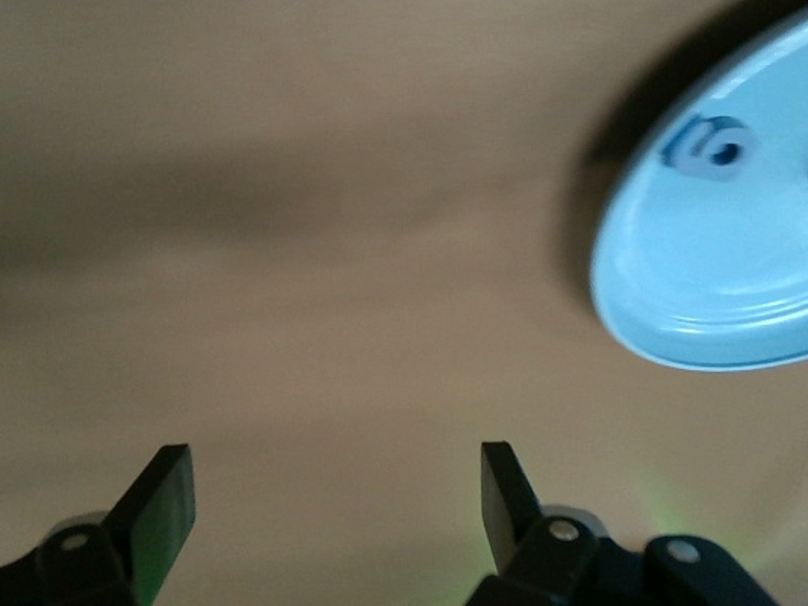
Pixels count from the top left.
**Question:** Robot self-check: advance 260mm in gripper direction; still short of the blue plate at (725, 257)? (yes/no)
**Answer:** no

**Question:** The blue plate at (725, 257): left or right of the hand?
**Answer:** right

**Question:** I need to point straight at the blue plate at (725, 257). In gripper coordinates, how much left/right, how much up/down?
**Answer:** right: 171mm; up: 42mm

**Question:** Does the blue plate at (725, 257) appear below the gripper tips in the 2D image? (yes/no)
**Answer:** no

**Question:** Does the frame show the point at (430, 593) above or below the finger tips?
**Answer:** below

